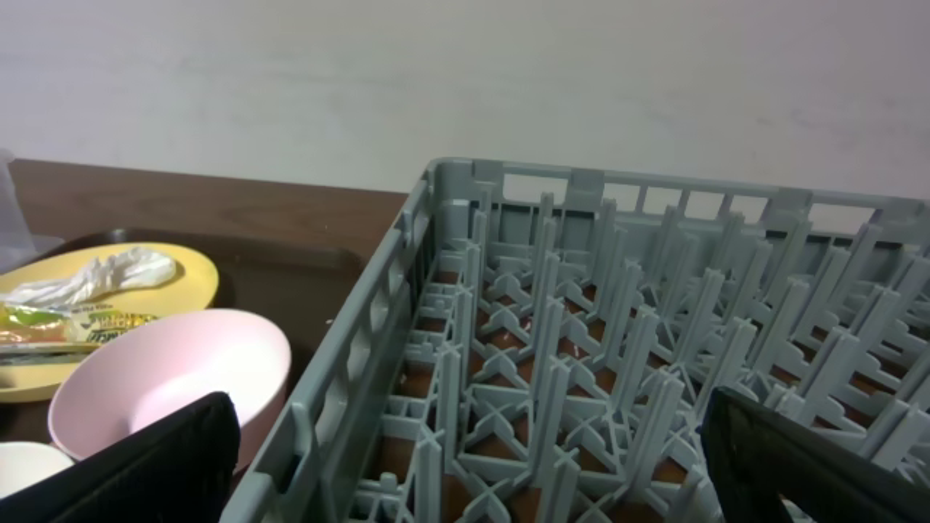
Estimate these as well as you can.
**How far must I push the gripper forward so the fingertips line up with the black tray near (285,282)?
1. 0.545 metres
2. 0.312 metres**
2.

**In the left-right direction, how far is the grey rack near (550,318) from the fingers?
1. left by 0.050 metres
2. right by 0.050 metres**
2.

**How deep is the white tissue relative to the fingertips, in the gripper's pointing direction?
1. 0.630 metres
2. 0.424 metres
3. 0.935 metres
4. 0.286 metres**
4.

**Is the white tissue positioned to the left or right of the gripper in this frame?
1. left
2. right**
1.

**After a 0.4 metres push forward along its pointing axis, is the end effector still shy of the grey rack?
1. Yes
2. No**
2.

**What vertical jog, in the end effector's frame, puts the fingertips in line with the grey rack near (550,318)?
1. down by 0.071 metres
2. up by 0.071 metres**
1.

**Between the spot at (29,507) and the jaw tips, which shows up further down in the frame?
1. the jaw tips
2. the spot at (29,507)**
2.

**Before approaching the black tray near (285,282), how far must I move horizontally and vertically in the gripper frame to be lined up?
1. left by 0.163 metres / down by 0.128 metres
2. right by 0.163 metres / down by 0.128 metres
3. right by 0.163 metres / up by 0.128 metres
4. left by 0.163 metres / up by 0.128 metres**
1.

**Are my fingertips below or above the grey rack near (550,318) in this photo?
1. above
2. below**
2.

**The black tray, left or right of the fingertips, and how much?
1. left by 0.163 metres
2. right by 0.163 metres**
1.

